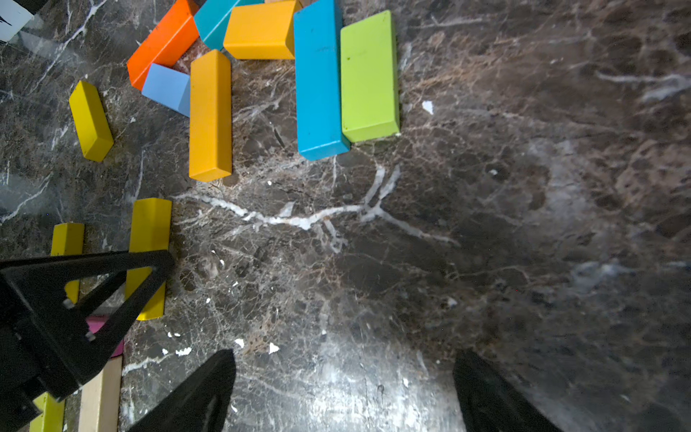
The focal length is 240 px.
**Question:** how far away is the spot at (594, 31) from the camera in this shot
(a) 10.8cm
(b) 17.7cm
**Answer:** (a) 10.8cm

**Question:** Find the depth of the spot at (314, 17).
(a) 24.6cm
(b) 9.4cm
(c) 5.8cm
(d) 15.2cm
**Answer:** (d) 15.2cm

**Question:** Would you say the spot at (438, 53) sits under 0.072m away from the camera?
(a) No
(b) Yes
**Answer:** (a) No

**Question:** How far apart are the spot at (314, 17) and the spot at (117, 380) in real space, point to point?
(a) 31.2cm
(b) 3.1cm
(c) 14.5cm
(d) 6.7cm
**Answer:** (a) 31.2cm

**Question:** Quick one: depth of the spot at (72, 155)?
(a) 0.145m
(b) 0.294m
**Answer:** (b) 0.294m

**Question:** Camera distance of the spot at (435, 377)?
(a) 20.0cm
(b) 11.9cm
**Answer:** (b) 11.9cm

